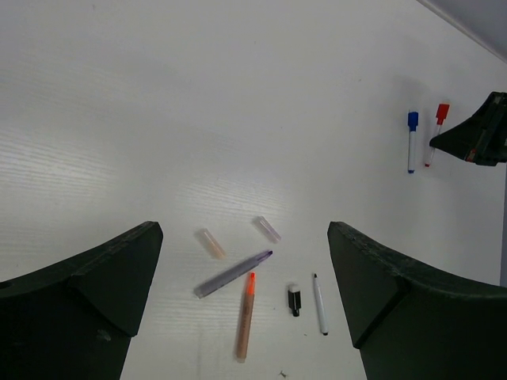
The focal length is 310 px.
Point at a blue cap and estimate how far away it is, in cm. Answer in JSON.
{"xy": [413, 115], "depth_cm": 52.2}
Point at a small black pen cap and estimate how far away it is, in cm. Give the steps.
Location: (295, 293)
Endpoints: (293, 284), (295, 316)
Size in the image = √((295 − 293)² + (316 − 284)²) = 32 px
Physical size ≈ 4.0 cm
Depth = focal length × physical size ÷ size in the image = 310 × 4.0 ÷ 32 = 38.8 cm
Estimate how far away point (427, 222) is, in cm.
54.3
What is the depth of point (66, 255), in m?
0.294
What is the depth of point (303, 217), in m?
0.421
